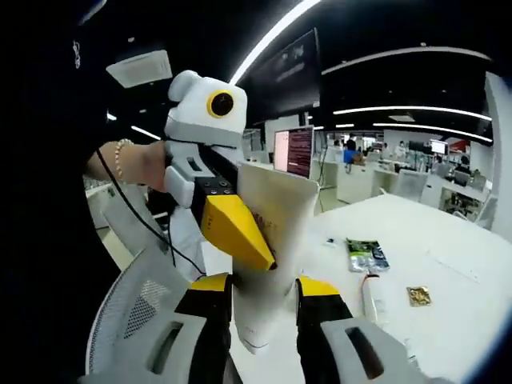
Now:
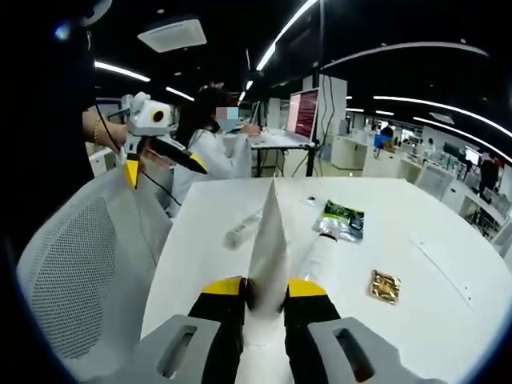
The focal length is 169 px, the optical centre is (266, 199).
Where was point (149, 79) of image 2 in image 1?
[115, 118]
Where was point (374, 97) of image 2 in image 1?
[334, 112]
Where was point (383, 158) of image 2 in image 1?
[355, 173]
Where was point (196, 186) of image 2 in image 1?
[207, 247]
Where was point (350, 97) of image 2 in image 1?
[311, 116]
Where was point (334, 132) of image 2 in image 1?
hidden
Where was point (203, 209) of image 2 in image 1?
hidden
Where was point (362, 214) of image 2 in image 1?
[376, 242]
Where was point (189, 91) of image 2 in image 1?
[153, 130]
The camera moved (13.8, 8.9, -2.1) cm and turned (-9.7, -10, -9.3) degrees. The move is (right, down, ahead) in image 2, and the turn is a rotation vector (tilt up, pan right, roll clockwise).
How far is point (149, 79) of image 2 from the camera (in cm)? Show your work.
Same point in image 1: (115, 118)
Lens distortion: too large to triangulate
Depth by eye: about 310.3 cm
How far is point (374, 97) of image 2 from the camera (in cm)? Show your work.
Same point in image 1: (334, 112)
Lens distortion: too large to triangulate
Depth by eye: about 401.3 cm
